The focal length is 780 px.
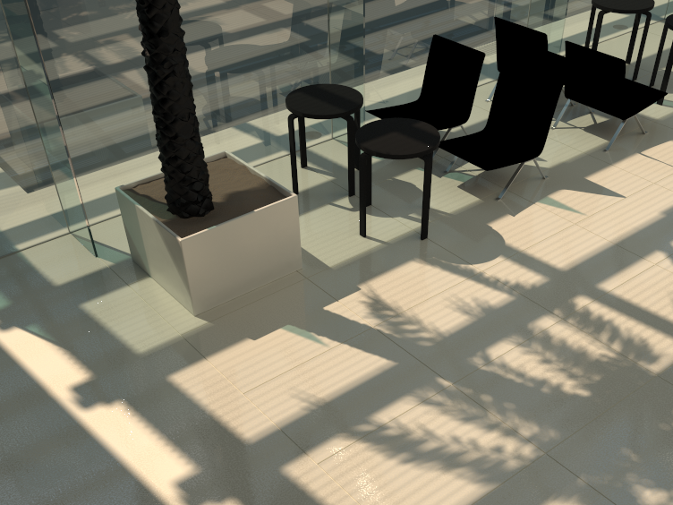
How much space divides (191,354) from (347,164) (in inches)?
121

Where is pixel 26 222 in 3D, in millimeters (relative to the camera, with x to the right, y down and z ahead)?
(-2541, -226, 6644)

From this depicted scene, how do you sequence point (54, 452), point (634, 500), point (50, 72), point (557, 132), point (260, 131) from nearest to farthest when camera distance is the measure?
point (634, 500)
point (54, 452)
point (50, 72)
point (260, 131)
point (557, 132)

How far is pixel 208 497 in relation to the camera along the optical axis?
14.4ft

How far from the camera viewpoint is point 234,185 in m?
6.26

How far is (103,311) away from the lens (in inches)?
235

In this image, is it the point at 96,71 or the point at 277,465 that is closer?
the point at 277,465

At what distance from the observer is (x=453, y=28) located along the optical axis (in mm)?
8831

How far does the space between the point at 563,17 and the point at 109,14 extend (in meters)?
5.02

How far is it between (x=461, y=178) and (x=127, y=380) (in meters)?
3.81

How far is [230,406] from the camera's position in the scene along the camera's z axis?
5.03 metres

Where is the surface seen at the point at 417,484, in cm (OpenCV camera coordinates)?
(47, 135, 441)

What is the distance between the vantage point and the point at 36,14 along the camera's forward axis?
20.1 ft

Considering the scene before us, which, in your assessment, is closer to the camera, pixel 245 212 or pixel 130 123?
pixel 245 212

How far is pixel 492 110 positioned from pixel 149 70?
141 inches

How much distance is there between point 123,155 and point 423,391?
137 inches

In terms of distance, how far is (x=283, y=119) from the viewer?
7888mm

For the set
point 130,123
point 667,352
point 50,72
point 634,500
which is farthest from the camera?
point 130,123

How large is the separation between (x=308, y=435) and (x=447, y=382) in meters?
1.04

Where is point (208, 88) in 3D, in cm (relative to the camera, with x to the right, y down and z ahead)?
(-111, -139, 725)

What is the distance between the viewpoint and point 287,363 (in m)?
5.39

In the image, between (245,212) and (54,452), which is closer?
(54,452)

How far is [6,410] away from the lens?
5.05 meters
